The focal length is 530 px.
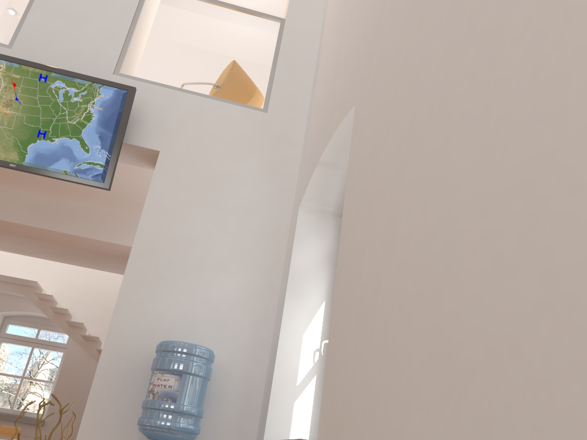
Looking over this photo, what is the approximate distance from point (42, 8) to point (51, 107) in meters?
1.14

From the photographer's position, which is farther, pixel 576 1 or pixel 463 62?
pixel 463 62

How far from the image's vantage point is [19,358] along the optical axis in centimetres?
1104

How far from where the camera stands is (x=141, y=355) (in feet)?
11.6

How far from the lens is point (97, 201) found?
624 cm

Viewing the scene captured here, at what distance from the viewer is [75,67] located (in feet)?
14.1

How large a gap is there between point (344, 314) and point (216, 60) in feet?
10.7

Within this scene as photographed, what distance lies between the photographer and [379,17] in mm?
2597

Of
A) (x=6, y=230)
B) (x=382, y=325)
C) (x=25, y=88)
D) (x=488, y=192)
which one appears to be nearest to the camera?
(x=488, y=192)

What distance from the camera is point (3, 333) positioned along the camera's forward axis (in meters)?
9.55

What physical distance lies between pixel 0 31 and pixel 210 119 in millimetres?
1831

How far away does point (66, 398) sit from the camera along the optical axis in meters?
9.07

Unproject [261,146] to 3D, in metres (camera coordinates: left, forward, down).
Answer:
(0.26, 4.39, -0.61)

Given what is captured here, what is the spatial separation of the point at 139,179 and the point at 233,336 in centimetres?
252

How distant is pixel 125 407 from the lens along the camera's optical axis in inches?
134

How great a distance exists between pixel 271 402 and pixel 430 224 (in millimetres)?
2273

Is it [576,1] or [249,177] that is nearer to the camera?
[576,1]

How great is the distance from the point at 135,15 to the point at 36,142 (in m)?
1.54

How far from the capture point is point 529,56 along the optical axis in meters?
1.10

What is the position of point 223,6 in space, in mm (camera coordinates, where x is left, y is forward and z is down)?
(649, 4913, -1988)

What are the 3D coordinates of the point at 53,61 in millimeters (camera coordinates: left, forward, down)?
(1944, 4278, -1283)

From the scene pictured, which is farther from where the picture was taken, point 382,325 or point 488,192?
point 382,325

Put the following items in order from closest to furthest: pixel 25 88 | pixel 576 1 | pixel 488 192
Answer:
1. pixel 576 1
2. pixel 488 192
3. pixel 25 88
